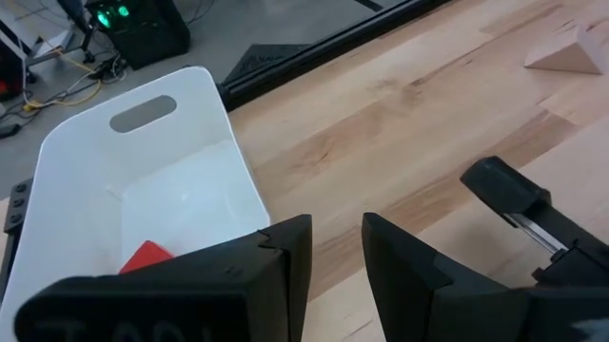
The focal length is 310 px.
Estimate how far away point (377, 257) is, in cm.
8.8
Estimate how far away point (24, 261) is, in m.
0.174
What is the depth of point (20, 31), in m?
2.645
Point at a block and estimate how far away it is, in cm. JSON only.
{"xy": [569, 52], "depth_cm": 26.5}
